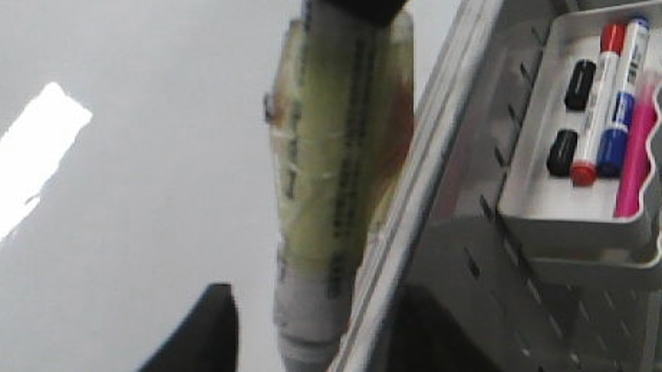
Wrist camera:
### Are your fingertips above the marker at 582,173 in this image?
No.

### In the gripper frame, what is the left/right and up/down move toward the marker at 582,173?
You'd move 178 mm to the right and 112 mm down.

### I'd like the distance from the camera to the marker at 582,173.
Maybe 458 mm.

